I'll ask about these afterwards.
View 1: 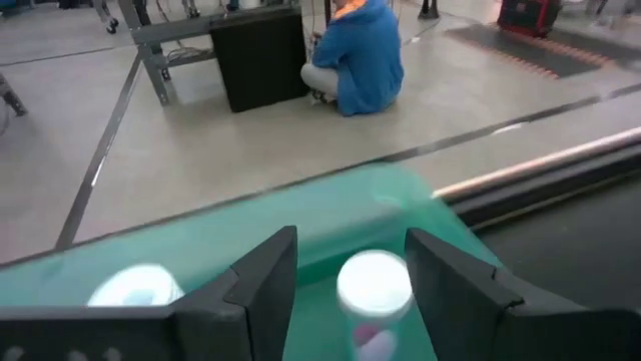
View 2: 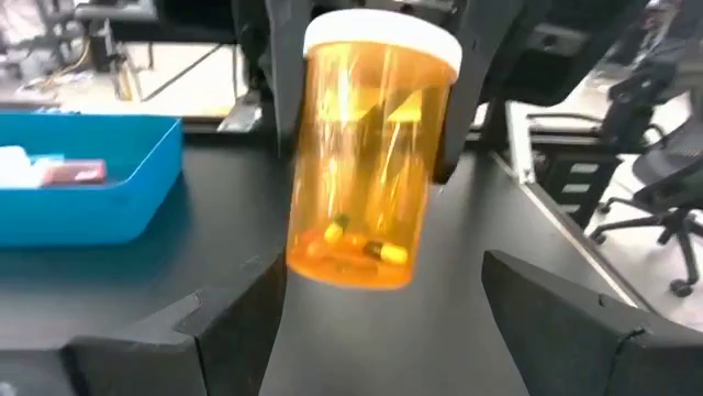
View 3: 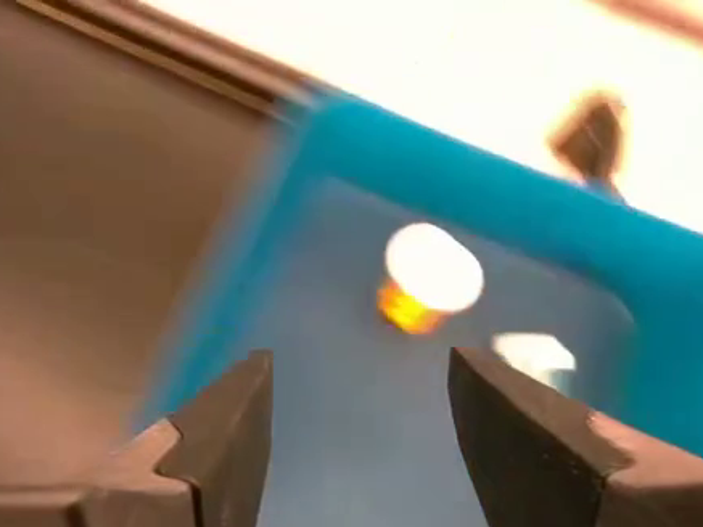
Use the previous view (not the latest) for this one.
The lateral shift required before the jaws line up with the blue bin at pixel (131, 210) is 0.22m left.
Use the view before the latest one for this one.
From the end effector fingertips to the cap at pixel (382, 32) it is 0.06m.
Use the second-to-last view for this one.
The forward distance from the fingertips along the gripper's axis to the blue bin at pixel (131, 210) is 0.21m.
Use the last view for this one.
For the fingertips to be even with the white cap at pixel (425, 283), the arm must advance 0.09m.
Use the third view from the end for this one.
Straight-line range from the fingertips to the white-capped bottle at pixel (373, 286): 0.02m.
